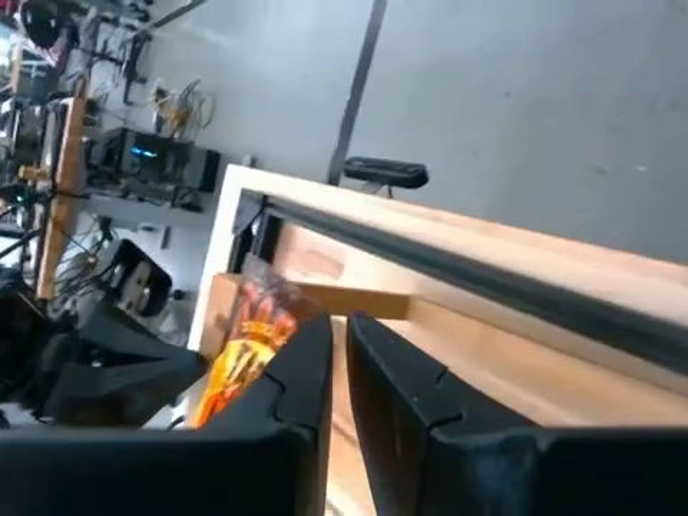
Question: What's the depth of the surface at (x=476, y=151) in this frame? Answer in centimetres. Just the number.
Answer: 121.9

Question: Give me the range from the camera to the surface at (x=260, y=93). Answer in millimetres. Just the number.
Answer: 2166

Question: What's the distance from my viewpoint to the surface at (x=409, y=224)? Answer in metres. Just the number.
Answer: 0.371

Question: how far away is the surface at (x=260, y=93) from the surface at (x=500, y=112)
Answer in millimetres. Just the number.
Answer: 1330

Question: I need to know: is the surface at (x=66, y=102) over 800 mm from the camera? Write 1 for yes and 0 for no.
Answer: 1

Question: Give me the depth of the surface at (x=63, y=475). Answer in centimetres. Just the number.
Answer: 3.1

